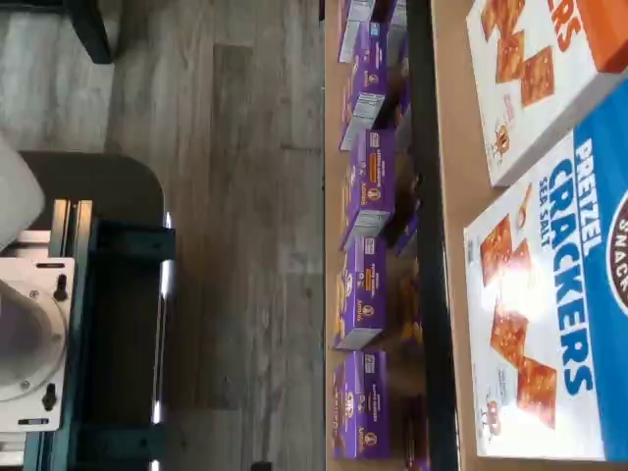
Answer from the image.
The z-distance from the camera to the surface at column 287, row 241 is 1.17 metres.
Measured from the camera, the surface at column 8, row 48 sits behind the surface at column 110, row 174 by 0.40 metres.
The range from the camera to the surface at column 205, row 21 is 1.33 metres.
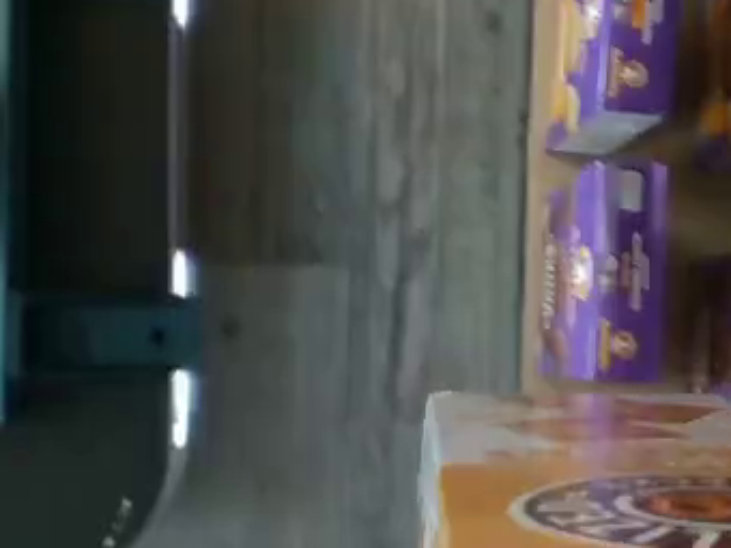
The z-distance from the camera to the surface at column 127, row 476 is 0.74 metres.
Measured from the camera, the surface at column 392, row 342 sits behind the surface at column 155, row 413 by 0.35 metres.
The range from the camera to the surface at column 439, row 261 is 1.09 metres.
